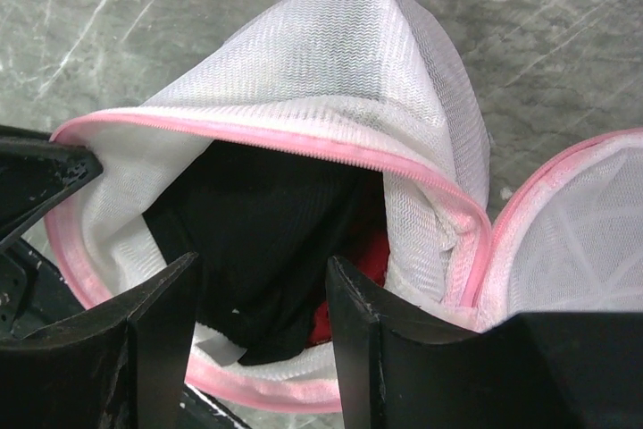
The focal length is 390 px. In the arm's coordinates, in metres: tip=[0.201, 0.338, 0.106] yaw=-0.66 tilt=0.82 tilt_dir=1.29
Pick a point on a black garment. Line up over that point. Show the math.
Black garment: pixel (256, 207)
Where the gripper would land: (263, 261)
Error right in the picture ≈ -0.006 m
Error up in the picture ≈ 0.019 m
Picture right, in the arm's axes = (cos(yaw), sin(yaw)) = (cos(-0.66), sin(-0.66)) = (0.790, -0.613)
Picture up, in the arm's axes = (-sin(yaw), cos(yaw)) = (0.613, 0.790)
Move = error right × picture right + error up × picture up = -0.006 × (0.790, -0.613) + 0.019 × (0.613, 0.790) = (0.007, 0.019) m
Target = tip + move = (0.201, 0.338) + (0.007, 0.019) = (0.208, 0.357) m
Distance to move = √(0.007² + 0.019²) = 0.02025 m
Lined up before the move (within 0.02 m)? 0.02025 ≥ 0.02, so no
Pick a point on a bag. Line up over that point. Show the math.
Bag: pixel (336, 85)
Where the gripper would land: (263, 261)
Error right in the picture ≈ 0.027 m
Error up in the picture ≈ 0.063 m
Picture right, in the arm's axes = (cos(yaw), sin(yaw)) = (cos(-0.66), sin(-0.66)) = (0.790, -0.613)
Picture up, in the arm's axes = (-sin(yaw), cos(yaw)) = (0.613, 0.790)
Move = error right × picture right + error up × picture up = 0.027 × (0.790, -0.613) + 0.063 × (0.613, 0.790) = (0.060, 0.033) m
Target = tip + move = (0.201, 0.338) + (0.060, 0.033) = (0.261, 0.371) m
Distance to move = √(0.060² + 0.033²) = 0.068 m
Lined up before the move (within 0.02 m)? 0.068 ≥ 0.02, so no
